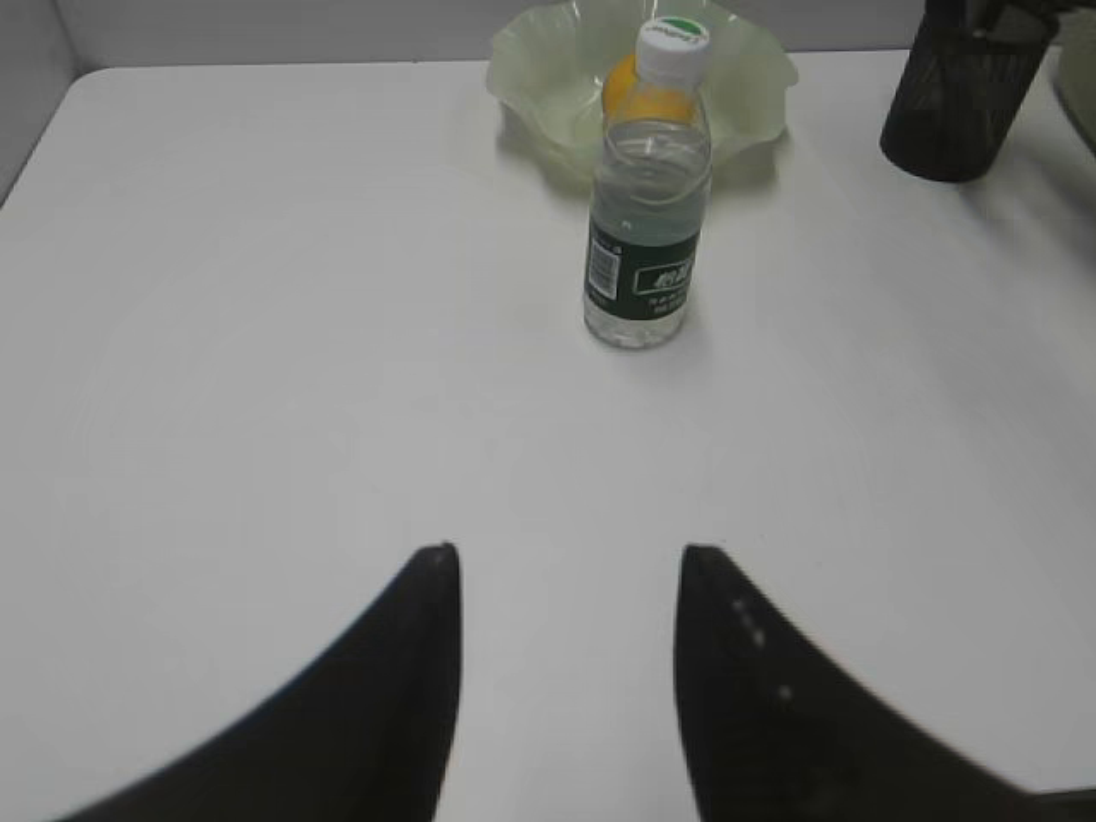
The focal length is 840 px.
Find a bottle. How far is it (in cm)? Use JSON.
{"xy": [653, 178], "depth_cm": 39.3}
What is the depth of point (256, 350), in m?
0.47
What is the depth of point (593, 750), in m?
0.33
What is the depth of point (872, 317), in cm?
49.5
